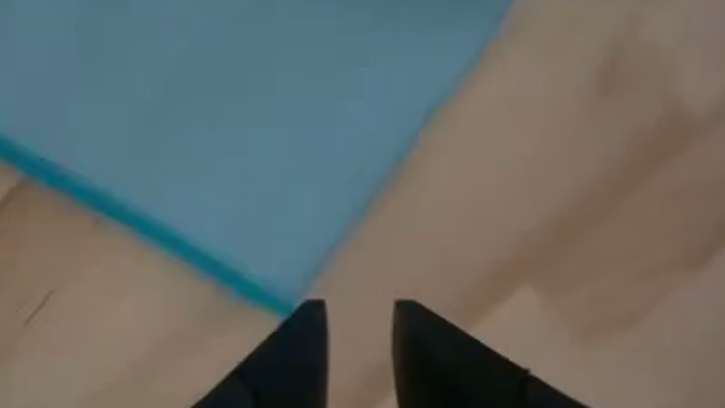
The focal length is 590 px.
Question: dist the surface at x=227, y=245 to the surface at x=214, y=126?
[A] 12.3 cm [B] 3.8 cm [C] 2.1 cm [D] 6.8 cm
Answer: [B] 3.8 cm

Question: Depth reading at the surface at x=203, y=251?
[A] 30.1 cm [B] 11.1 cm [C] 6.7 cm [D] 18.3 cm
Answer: [D] 18.3 cm

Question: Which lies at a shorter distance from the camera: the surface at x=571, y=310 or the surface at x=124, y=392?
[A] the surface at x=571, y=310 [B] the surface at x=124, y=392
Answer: [B] the surface at x=124, y=392

